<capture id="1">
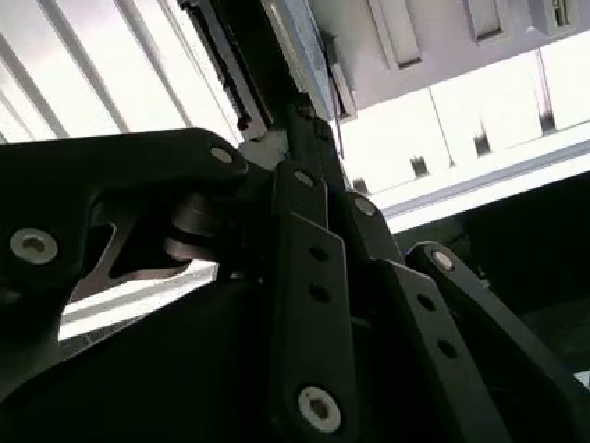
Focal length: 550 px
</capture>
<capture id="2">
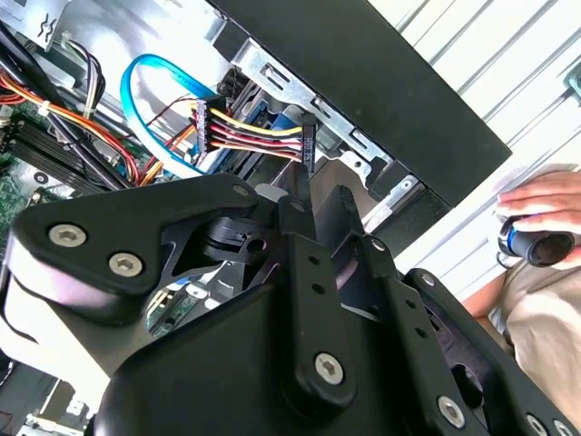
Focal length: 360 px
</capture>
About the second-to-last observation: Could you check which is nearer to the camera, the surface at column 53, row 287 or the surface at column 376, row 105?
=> surface at column 53, row 287
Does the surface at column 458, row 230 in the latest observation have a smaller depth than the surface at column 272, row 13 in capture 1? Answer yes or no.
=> no
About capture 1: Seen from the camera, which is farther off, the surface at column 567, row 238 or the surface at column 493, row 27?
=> surface at column 567, row 238
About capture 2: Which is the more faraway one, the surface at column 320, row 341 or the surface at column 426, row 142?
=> surface at column 426, row 142
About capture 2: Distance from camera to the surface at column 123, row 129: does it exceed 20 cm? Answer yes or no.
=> yes
